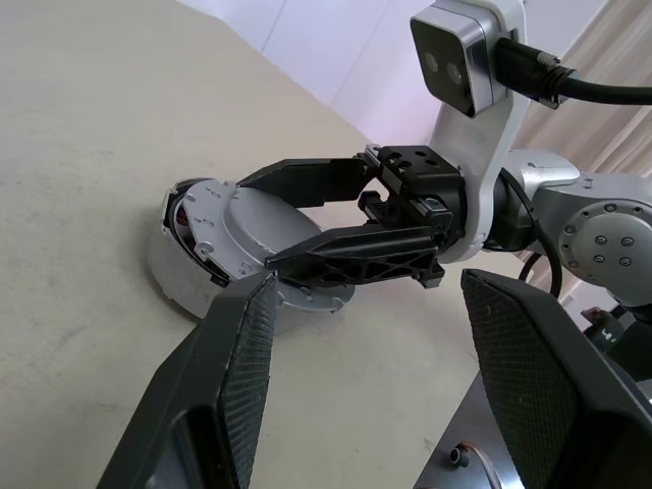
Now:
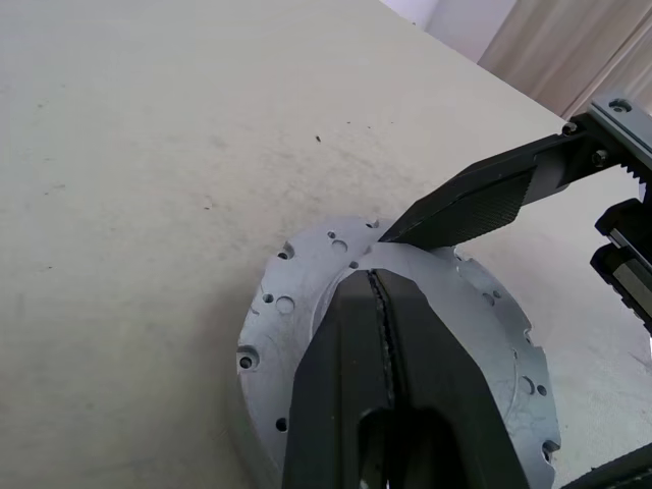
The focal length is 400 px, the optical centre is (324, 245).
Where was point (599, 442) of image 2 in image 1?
[427, 382]
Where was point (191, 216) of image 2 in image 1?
hidden
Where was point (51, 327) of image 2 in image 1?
[93, 207]
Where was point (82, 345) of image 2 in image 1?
[107, 220]
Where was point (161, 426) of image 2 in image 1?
[142, 265]
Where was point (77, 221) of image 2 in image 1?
[115, 171]
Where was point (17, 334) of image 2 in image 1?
[75, 204]
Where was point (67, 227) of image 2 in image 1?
[109, 171]
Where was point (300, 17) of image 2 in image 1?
[281, 118]
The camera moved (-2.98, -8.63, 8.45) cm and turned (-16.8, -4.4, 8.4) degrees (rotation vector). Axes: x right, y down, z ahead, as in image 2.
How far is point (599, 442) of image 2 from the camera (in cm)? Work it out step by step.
Match in image 1: (427, 382)
Lens distortion: too large to triangulate
Estimated depth ~ 16.9 cm
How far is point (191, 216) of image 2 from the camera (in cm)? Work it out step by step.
Match in image 1: hidden, so can't triangulate
Estimated depth ~ 16.1 cm
